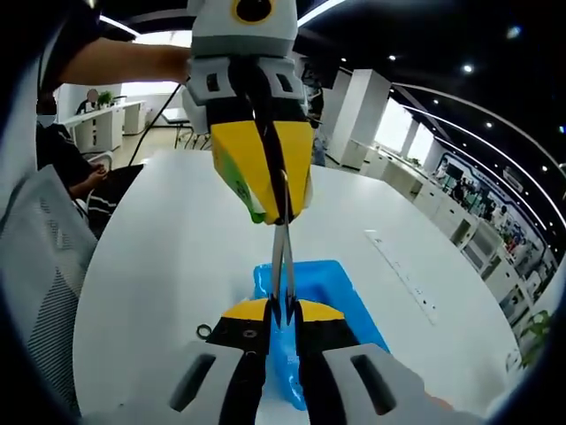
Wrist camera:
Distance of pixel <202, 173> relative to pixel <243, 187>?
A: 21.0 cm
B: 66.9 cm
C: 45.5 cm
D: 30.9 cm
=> C
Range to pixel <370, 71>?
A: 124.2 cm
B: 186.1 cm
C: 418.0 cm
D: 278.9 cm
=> D
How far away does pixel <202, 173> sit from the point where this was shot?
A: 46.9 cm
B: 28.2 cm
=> A
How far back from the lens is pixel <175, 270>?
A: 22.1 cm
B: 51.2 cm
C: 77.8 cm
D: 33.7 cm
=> A
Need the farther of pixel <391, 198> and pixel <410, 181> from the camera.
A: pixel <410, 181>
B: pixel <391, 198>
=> A
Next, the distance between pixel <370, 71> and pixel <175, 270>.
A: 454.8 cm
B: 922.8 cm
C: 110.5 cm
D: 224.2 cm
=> A
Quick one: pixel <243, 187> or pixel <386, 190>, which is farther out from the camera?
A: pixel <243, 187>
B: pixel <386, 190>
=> B
